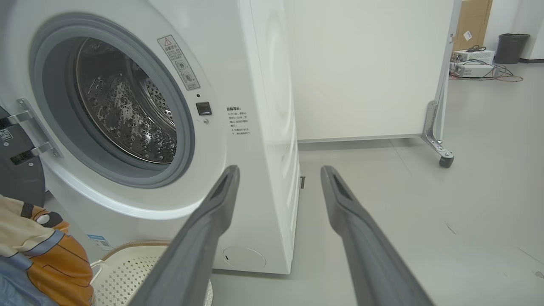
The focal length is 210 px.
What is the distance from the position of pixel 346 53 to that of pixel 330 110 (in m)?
0.252

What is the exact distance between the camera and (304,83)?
0.969 metres

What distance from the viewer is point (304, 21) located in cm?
84.1

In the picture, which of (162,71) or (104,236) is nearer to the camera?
(162,71)

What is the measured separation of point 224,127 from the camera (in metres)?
0.337

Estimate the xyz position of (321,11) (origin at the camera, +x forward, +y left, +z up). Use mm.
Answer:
(811, -207, 616)

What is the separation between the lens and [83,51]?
1.274ft

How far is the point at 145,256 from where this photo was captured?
1.849ft

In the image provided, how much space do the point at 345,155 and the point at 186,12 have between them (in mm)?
989

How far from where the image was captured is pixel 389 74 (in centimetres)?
88.6

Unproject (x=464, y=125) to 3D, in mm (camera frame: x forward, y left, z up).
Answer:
(1172, -1145, 241)

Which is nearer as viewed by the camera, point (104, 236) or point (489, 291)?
point (489, 291)

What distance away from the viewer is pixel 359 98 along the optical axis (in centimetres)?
96.2

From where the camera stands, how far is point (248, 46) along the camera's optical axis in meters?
0.280

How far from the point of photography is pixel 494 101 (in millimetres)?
1407

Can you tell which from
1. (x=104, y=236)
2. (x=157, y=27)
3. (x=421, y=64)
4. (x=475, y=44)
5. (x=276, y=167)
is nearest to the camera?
(x=157, y=27)

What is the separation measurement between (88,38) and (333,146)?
1.106 metres

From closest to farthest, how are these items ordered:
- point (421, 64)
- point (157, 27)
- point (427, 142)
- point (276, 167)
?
point (157, 27) → point (276, 167) → point (421, 64) → point (427, 142)

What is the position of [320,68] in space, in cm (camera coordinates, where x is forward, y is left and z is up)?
(92.5, -22.7, 44.1)

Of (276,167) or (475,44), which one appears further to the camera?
(475,44)

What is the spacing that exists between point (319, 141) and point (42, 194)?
1051 millimetres

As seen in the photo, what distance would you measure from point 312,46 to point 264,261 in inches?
33.92

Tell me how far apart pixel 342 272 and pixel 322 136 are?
70.4cm
